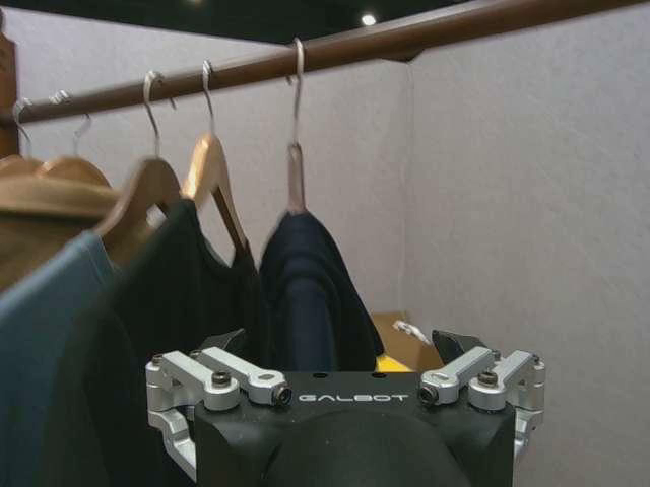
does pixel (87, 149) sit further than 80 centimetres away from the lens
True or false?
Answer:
true
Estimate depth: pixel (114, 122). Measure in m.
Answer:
Roughly 1.314 metres from the viewpoint.
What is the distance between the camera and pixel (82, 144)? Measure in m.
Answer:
That's 1.319 metres.
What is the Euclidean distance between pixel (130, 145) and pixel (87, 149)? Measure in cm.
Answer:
It's about 14.1 centimetres.
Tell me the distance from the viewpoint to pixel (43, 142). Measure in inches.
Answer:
I'd say 49.7 inches.
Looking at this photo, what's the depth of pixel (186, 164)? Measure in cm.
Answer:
Its depth is about 134.1 centimetres.
